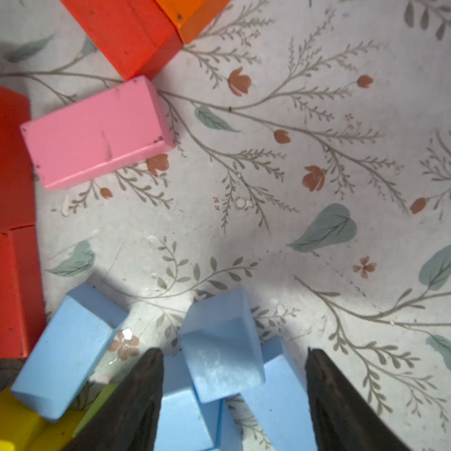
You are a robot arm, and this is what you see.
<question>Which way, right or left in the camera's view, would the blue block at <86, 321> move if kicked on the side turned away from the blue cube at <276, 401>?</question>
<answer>Right</answer>
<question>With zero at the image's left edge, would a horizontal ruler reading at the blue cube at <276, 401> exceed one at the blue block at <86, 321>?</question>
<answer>Yes</answer>
